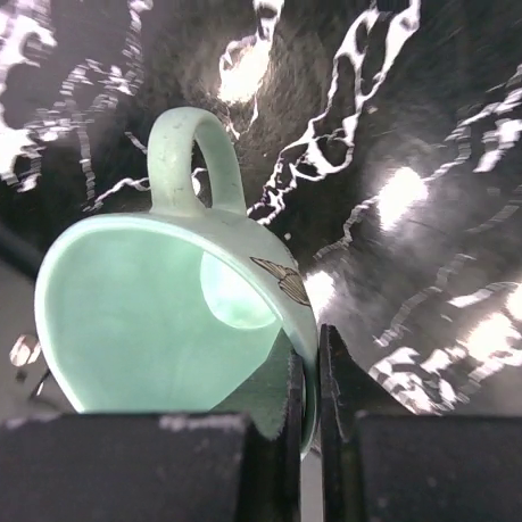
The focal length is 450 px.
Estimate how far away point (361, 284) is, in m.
0.231
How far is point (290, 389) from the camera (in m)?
0.090
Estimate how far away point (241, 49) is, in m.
0.200
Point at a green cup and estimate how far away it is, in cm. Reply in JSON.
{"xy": [165, 304], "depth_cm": 16.2}
